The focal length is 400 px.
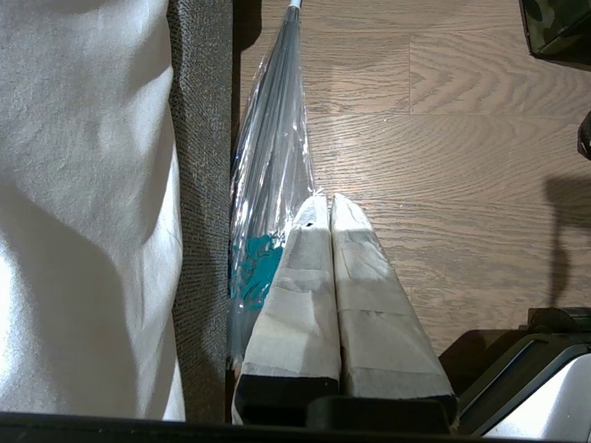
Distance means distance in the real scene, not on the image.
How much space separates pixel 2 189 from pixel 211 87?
27.8cm

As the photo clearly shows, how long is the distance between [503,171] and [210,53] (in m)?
0.450

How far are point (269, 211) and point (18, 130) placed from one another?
1.304ft

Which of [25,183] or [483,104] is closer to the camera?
[25,183]

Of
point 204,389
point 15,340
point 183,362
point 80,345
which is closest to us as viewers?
point 15,340

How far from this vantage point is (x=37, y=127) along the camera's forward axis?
0.508ft

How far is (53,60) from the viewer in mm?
162

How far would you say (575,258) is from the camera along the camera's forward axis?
22.80 inches

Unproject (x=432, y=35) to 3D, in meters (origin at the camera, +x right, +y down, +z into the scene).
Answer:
(0.209, -0.284, 0.614)

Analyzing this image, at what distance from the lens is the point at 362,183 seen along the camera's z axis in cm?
60.0

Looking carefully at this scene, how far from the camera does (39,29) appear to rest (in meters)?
0.155

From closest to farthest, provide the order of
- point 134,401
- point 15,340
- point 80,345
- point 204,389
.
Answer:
point 15,340, point 80,345, point 134,401, point 204,389

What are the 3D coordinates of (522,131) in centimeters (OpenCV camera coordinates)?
(33.7, -13.3, 59.6)

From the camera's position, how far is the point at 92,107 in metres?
0.186

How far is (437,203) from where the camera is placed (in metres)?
0.593

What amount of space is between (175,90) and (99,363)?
0.639 feet

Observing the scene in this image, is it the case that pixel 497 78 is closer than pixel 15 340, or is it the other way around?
pixel 15 340

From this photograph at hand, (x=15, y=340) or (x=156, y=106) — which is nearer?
(x=15, y=340)

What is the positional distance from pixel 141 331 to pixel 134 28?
169mm

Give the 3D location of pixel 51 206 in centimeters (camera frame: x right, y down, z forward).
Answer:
(-10.1, -0.6, 16.4)

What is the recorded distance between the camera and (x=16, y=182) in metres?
0.146

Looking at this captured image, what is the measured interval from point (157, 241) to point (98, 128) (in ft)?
0.263

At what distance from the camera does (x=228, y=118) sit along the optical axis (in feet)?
1.559
